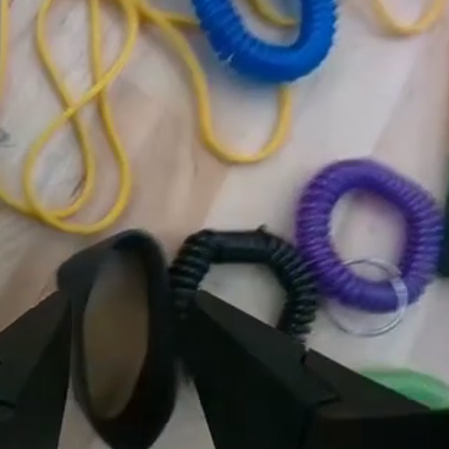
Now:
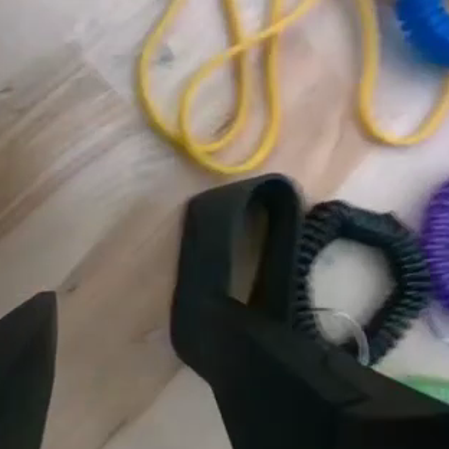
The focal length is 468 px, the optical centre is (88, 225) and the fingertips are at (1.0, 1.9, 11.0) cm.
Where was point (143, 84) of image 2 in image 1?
out of view
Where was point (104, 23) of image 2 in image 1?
out of view
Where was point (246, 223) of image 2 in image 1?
[123, 277]
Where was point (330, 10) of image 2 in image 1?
[152, 55]
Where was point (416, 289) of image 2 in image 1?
[306, 293]
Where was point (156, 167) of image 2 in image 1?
[19, 242]
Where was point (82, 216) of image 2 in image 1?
out of view
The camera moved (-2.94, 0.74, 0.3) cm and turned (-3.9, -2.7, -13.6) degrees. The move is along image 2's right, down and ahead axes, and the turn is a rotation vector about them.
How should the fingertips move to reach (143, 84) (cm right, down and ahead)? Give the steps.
In image 1: out of view, so can't triangulate
Estimated depth ≈ 11.7 cm
Right of the camera = (x - centre x) · depth / focal length = (143 - 88) · 11.7 / 468 = 1.4 cm
Down from the camera = (y - centre y) · depth / focal length = (84 - 225) · 11.7 / 468 = -3.5 cm
From the fingertips = (right, down, depth) - fingertips = (1.4, -3.5, 11.7) - (1.0, 1.9, 11.0) = (0.4, -5.4, 0.7) cm
Between the fingers? no
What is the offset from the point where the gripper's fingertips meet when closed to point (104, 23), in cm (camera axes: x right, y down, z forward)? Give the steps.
In image 1: out of view, so can't triangulate
Estimated depth ≈ 11.4 cm
Right of the camera = (x - centre x) · depth / focal length = (104 - 88) · 11.4 / 468 = 0.4 cm
Down from the camera = (y - centre y) · depth / focal length = (23 - 225) · 11.4 / 468 = -4.9 cm
From the fingertips = (right, down, depth) - fingertips = (0.4, -4.9, 11.4) - (1.0, 1.9, 11.0) = (-0.6, -6.8, 0.4) cm
Between the fingers? no
